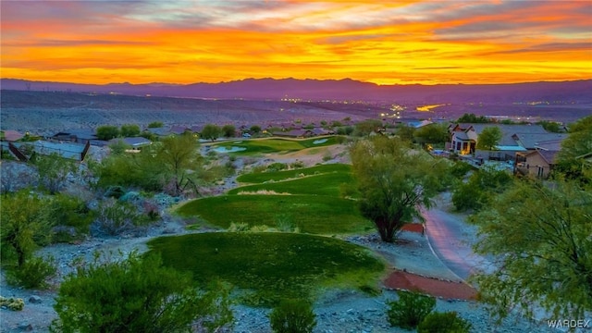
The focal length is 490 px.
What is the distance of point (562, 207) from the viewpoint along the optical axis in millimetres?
11375

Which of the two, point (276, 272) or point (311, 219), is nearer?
point (276, 272)

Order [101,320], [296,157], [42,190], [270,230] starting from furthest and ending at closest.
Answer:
[296,157]
[42,190]
[270,230]
[101,320]

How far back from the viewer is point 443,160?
29578 millimetres

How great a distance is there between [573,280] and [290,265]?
383 inches

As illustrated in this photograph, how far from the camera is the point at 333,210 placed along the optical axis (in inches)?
1193

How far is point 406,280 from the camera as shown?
59.3 ft

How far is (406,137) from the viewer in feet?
242

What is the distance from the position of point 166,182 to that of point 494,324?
1226 inches

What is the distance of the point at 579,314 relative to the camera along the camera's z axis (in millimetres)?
11523

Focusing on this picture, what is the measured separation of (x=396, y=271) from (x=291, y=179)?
28.1 m

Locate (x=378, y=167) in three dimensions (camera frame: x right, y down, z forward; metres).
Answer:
(4.03, 0.07, 23.84)

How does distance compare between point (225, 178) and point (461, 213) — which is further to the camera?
point (225, 178)

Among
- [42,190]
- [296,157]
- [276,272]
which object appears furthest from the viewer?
[296,157]

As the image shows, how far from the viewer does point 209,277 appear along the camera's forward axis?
17094 millimetres

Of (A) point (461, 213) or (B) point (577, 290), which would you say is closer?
(B) point (577, 290)

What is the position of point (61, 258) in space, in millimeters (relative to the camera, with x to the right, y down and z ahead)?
(-9845, 3864, 20578)

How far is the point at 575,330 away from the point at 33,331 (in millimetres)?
13834

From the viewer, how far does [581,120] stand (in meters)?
53.2

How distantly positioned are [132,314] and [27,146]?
2171 inches

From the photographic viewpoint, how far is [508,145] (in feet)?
204

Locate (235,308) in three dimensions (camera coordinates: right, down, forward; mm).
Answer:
(-1823, 4273, 14750)

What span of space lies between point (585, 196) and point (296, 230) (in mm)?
14571
